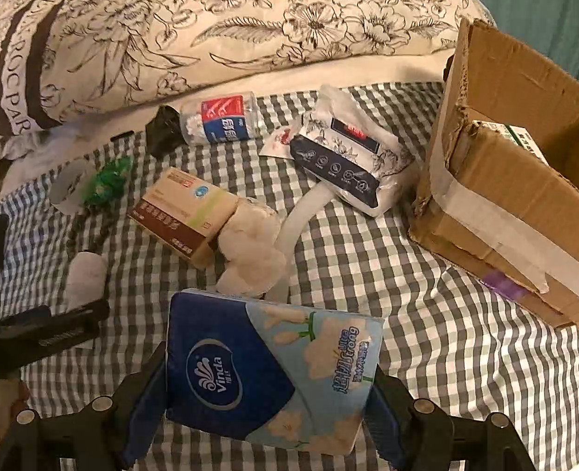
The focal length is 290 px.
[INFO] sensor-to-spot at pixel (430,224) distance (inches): 8.1
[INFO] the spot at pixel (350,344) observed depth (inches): 3.3
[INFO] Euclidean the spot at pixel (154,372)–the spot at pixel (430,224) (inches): 8.2
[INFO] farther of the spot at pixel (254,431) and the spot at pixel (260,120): spot at pixel (260,120)
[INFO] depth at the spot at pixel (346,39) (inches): 14.6
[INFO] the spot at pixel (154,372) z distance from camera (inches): 3.1
